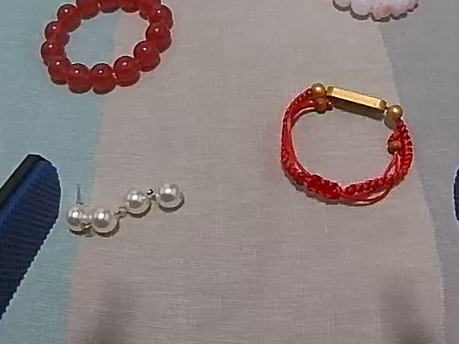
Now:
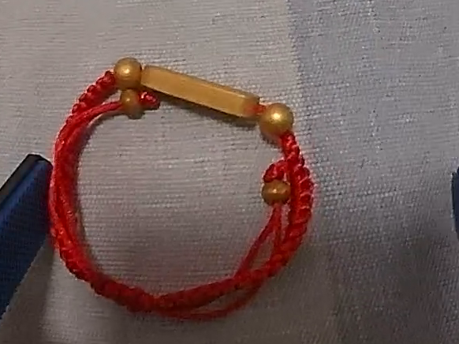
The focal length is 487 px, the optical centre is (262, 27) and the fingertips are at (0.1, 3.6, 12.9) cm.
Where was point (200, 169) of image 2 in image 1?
[354, 136]
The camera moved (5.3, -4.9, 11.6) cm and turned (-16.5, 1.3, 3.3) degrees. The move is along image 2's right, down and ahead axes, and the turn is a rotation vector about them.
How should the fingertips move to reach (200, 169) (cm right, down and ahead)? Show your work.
In image 1: (354, 136)
Lens distortion: small
Without the rotation = (354, 136) rotated by (16.5, -1.3, -3.3) degrees = (343, -11)
Shift in y = -11 - 169 = -180 px
Pixels from centre = -11 - 27 = -38 px
Depth = (focal length * move down - pixels from centre * move ahead) / shift = (487 * (-4.9) - (-38) * 11.6) / (-180) = (-2386.3 - (-440.8)) / (-180) = -1945.5 / (-180) = 10.8 cm
Right of the camera ~ -1.4 cm
Down from the camera ~ 3.3 cm
Offset = (right, down, depth) - fingertips = (-1.4, 3.3, 10.8) - (0.1, 3.6, 12.9) = (-1.5, -0.3, -2.1) cm
Is that point where the fingertips would close? yes
